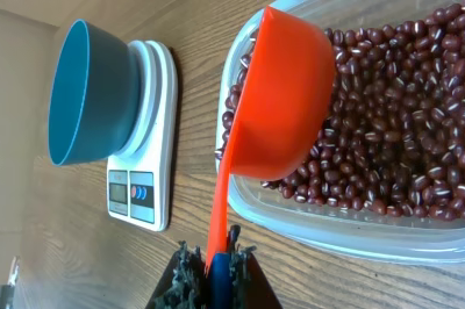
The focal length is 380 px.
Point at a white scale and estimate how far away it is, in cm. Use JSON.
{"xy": [140, 179], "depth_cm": 42.8}
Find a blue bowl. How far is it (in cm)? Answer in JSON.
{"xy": [93, 110], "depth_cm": 36.4}
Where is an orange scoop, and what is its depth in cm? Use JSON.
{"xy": [284, 100], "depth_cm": 13.0}
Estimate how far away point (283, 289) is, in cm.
26.0
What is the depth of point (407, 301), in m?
0.19
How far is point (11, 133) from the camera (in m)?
1.07
